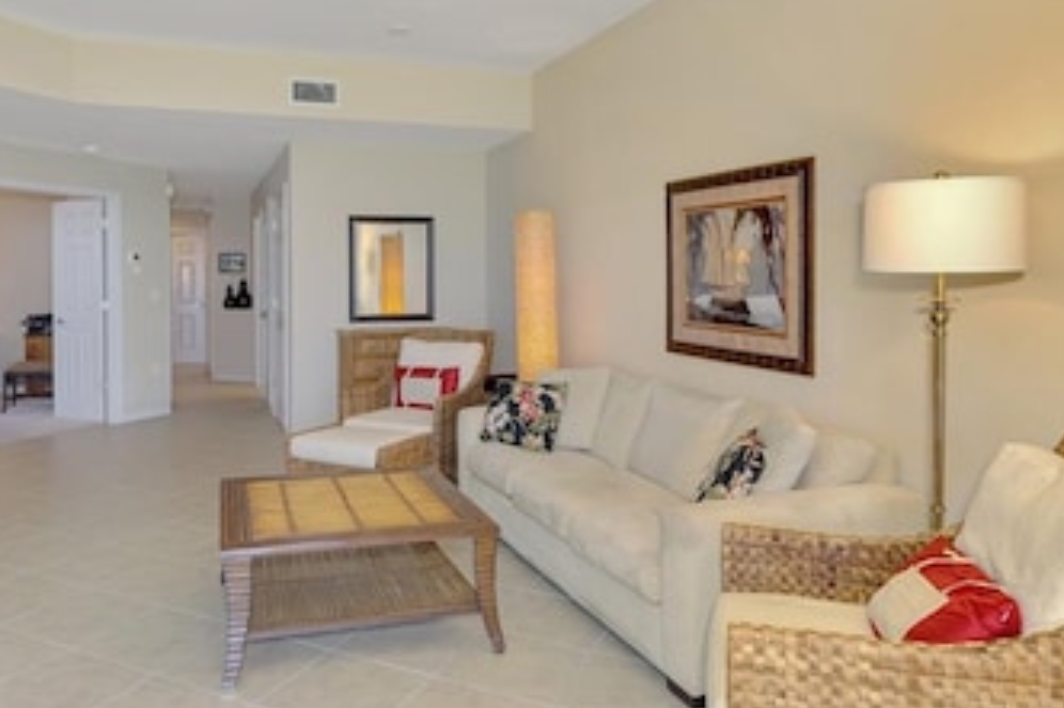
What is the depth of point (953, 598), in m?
1.674
